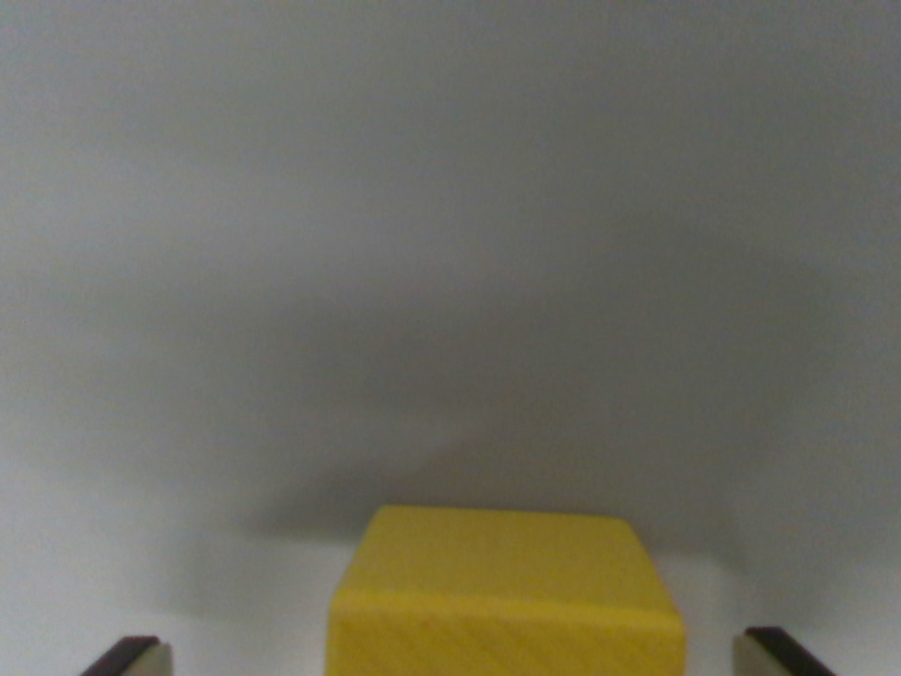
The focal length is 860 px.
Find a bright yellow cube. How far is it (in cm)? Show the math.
Position in the image: (448, 592)
Endpoints: (337, 591), (665, 591)
Apparent size = 665 - 337 = 328 px
True size ≈ 4.2 cm
Distance = focal length × true size / apparent size = 860 × 4.2 / 328 = 11.0 cm
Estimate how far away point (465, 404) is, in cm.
14.3
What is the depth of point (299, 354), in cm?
14.3
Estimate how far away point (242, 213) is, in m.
0.141
